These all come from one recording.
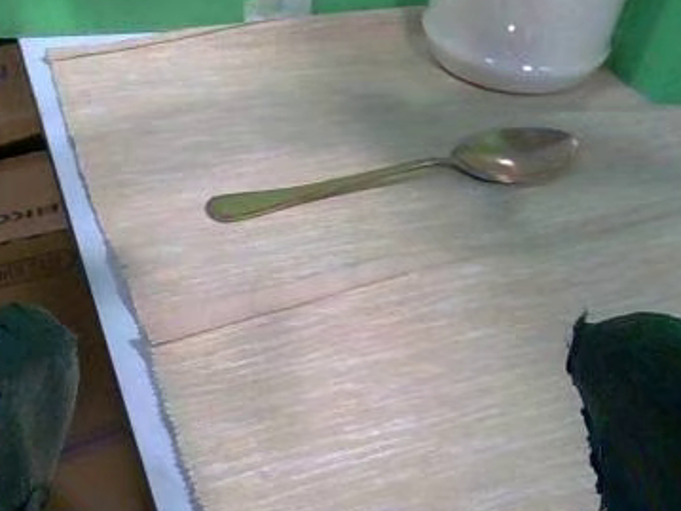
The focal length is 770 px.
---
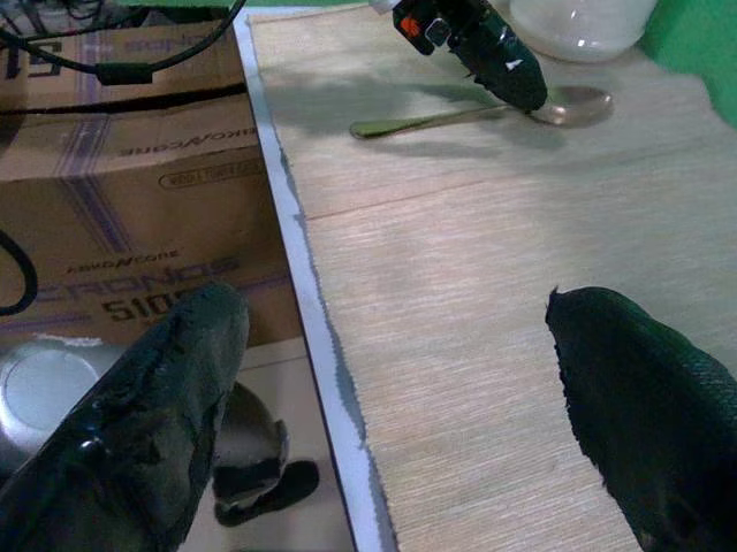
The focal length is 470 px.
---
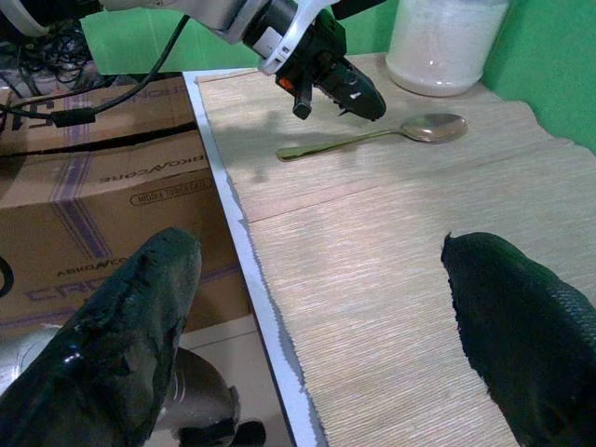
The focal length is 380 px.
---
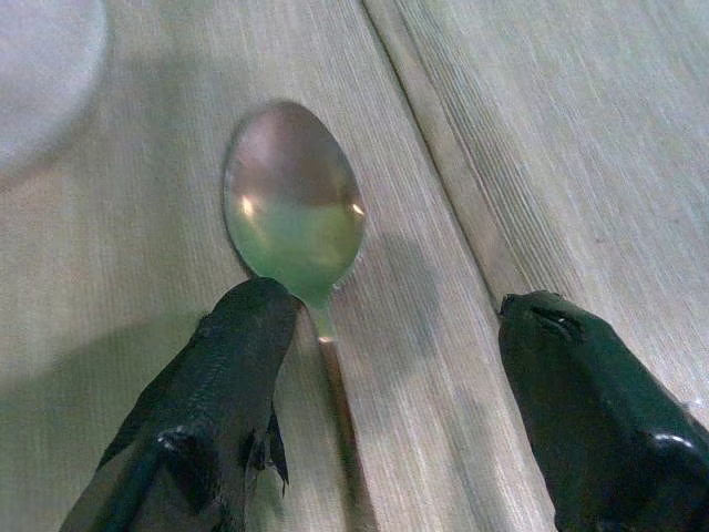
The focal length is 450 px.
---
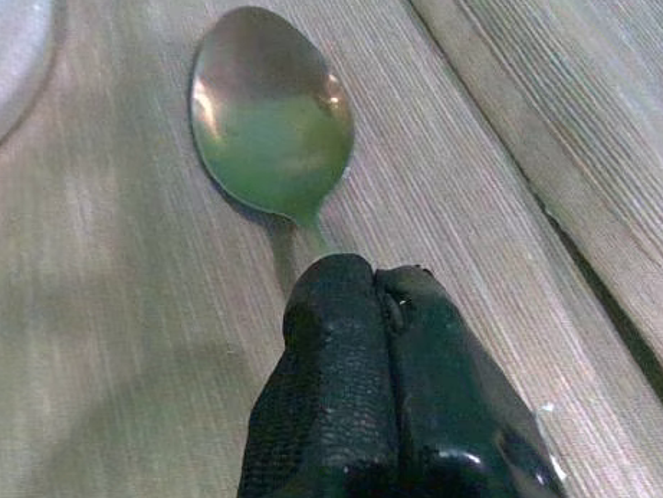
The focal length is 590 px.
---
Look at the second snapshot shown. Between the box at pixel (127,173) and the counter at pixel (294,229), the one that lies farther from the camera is the box.
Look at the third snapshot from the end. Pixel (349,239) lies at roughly 0.286 metres from the camera.
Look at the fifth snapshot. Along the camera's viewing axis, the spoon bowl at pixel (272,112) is 0.163 metres out.
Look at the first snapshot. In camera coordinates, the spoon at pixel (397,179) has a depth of 0.388 metres.
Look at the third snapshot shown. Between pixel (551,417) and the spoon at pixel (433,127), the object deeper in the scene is the spoon at pixel (433,127).
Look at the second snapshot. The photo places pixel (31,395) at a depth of 0.284 metres.
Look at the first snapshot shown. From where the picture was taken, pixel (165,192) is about 0.367 metres away.
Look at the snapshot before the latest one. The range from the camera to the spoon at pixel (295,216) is 0.142 metres.
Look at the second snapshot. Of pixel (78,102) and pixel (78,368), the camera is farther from pixel (78,102).
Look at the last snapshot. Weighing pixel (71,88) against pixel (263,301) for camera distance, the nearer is pixel (263,301).
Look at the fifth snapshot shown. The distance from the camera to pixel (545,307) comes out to 0.147 metres.
